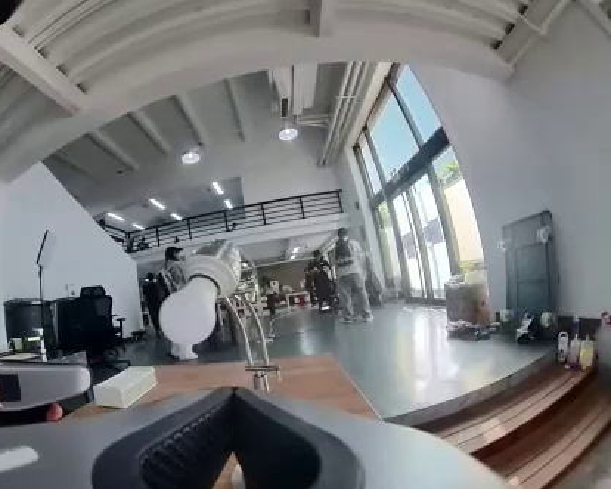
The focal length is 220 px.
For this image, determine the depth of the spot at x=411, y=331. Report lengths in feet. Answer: around 9.4 feet
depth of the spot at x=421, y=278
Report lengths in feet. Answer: around 15.0 feet
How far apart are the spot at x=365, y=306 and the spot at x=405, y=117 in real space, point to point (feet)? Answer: around 11.7 feet
